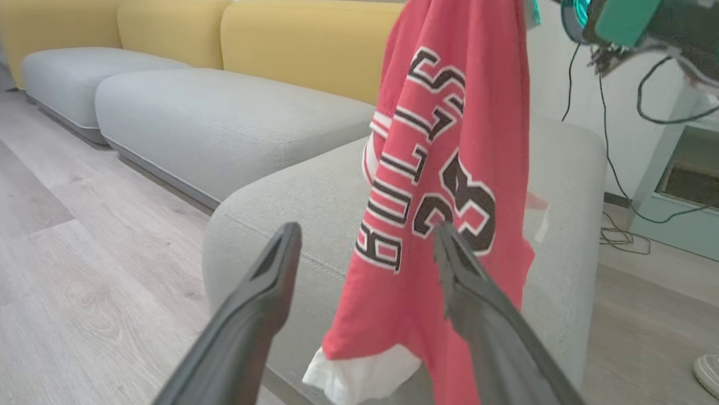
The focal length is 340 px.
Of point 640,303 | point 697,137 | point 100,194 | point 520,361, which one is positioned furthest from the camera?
point 100,194

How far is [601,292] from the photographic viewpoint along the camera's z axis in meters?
0.902

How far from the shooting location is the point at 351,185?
0.563m

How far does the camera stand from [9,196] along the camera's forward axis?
1.185 meters

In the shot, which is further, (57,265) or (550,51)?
(550,51)

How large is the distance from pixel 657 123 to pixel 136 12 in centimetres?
284.1

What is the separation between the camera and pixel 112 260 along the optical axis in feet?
3.042

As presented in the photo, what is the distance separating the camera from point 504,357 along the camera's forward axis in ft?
0.218

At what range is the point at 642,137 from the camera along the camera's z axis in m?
1.197

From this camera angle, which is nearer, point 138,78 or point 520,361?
point 520,361

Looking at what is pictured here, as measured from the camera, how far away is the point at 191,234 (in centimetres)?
105.5

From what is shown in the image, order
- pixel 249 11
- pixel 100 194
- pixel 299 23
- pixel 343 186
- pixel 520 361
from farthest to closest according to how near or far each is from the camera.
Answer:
pixel 249 11 > pixel 299 23 > pixel 100 194 > pixel 343 186 > pixel 520 361

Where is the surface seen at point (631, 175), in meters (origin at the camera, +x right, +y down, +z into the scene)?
(1.082, -0.106, 1.265)

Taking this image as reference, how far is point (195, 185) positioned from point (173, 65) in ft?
3.159

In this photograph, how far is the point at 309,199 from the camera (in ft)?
1.742

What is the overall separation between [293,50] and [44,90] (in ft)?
4.684

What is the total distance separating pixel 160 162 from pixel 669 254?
1765 millimetres

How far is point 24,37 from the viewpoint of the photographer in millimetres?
2012

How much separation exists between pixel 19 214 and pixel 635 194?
7.248 ft

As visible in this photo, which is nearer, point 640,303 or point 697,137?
point 640,303

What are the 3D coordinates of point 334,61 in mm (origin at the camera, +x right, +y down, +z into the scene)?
(-100, -560, 1323)

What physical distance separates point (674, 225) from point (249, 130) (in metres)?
1.402

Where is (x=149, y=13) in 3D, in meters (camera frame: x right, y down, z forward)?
(-1.270, -1.141, 2.002)
